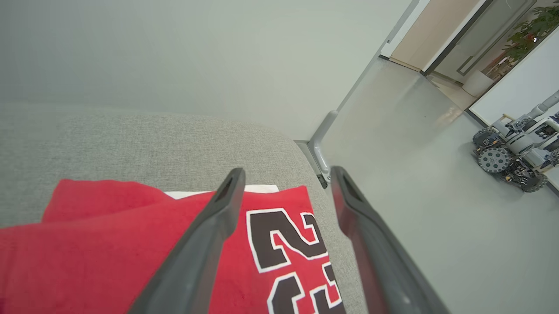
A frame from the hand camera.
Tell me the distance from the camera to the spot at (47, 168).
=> 17.8 cm
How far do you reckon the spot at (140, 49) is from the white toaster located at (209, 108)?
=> white toaster not found
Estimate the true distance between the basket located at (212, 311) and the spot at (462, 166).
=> can't see any basket
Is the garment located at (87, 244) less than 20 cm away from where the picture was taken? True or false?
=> true
